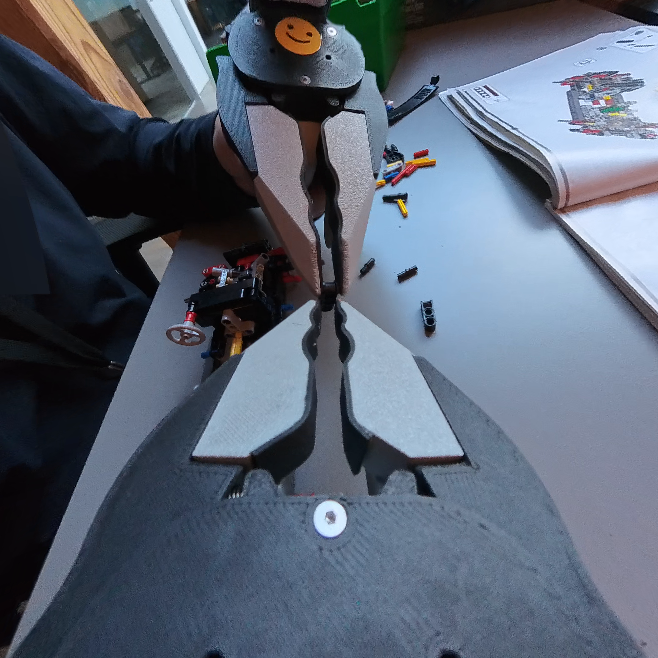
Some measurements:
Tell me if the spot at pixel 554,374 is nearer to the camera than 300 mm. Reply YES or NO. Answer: YES
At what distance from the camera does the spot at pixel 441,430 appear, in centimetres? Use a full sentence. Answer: The spot at pixel 441,430 has a depth from the camera of 7.1 cm.
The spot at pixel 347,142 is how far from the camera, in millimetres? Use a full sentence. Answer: The spot at pixel 347,142 lies at roughly 148 mm from the camera.
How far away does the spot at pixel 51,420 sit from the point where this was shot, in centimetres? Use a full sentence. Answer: The spot at pixel 51,420 has a depth from the camera of 22.2 cm.
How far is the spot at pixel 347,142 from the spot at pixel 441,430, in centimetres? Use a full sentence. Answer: The segment joining the spot at pixel 347,142 and the spot at pixel 441,430 has a length of 14.9 cm.
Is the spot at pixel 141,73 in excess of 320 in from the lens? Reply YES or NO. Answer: NO
